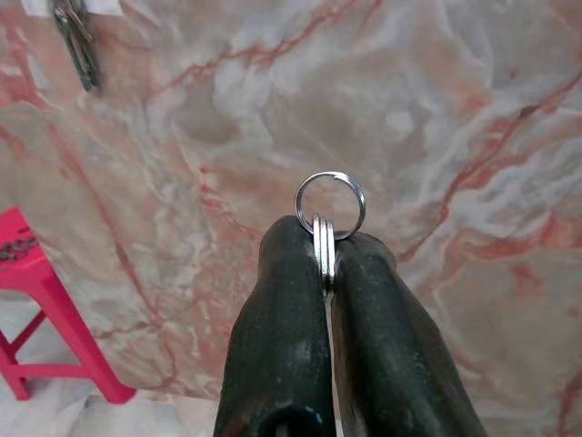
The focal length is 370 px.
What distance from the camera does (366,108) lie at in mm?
320

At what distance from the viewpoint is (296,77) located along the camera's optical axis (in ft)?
1.048

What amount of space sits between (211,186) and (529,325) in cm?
38.7

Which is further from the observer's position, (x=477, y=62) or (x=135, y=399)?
(x=135, y=399)

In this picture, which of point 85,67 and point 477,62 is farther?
point 85,67

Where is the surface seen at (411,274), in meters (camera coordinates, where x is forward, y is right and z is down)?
(0.400, 0.131, 0.065)

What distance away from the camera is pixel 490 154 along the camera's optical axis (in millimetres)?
317

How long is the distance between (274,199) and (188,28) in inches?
7.00

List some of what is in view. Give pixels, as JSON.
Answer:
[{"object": "silver key ring", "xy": [328, 207]}]

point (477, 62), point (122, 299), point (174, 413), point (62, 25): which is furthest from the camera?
point (174, 413)

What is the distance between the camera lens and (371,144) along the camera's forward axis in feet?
1.101

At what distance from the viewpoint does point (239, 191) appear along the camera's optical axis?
393 mm

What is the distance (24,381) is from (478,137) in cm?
116.2

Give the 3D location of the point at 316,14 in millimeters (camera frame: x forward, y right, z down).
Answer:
(291, 19, -162)

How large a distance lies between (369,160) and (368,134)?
26 mm

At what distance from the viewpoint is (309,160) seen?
1.170ft

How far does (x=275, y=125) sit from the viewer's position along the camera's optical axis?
1.135 feet

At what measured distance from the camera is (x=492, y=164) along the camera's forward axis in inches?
12.65
